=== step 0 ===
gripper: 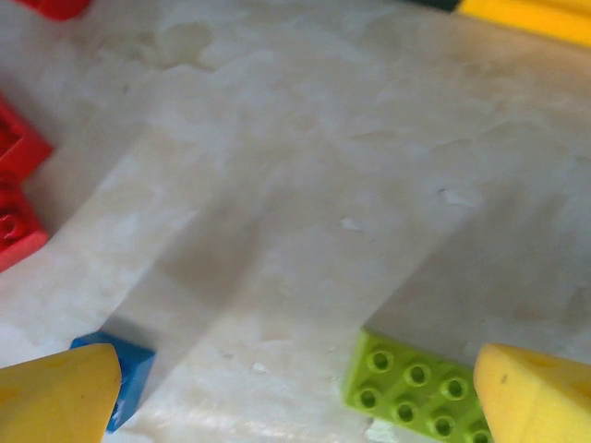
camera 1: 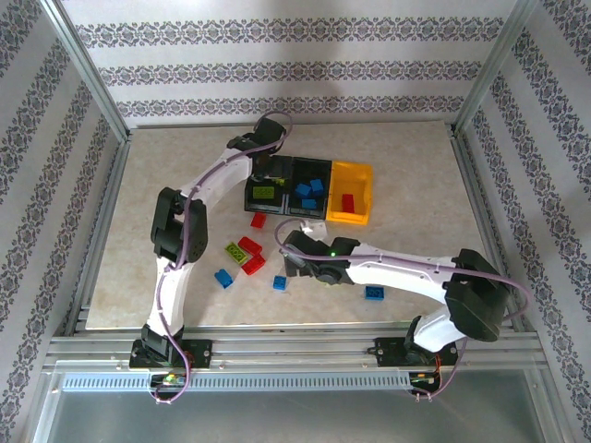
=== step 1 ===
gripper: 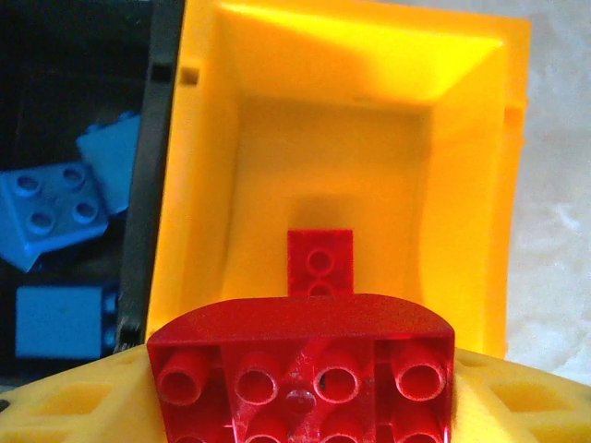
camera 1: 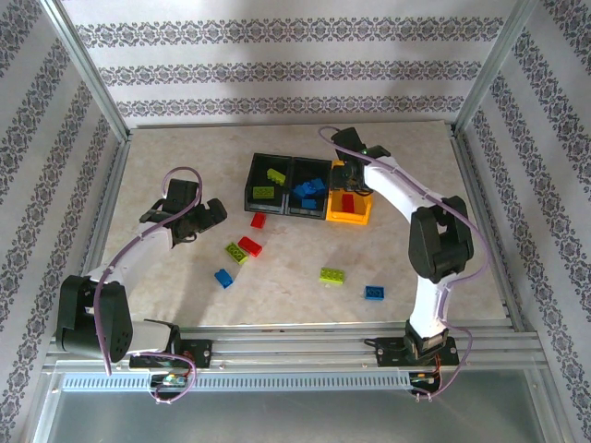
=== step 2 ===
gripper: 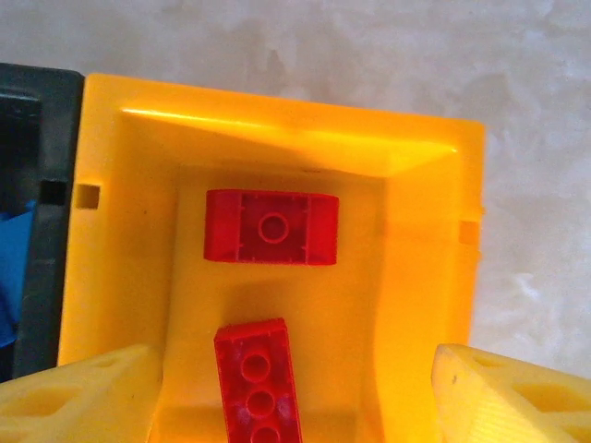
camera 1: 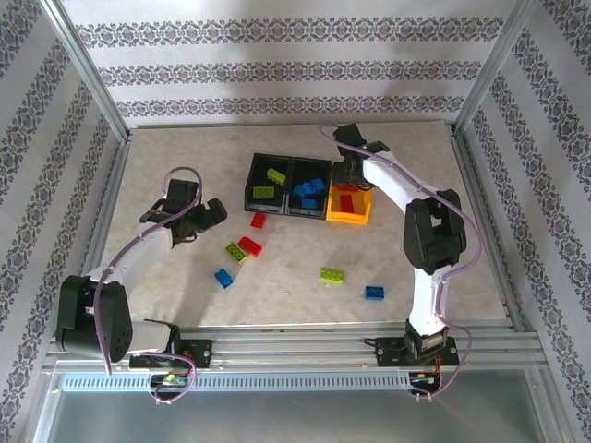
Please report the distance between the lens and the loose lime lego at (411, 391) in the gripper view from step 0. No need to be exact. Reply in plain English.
The loose lime lego at (411, 391) in the gripper view from step 0 sits about 15 cm away.
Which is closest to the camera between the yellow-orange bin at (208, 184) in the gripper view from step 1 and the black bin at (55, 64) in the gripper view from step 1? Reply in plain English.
The yellow-orange bin is the nearer one.
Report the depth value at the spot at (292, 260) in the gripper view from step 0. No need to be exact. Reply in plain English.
About 18 cm.
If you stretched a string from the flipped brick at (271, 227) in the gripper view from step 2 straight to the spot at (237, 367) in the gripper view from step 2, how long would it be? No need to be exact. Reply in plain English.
roughly 6 cm
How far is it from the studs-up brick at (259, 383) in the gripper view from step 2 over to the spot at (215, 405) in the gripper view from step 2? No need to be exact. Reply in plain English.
I'd say 4 cm.
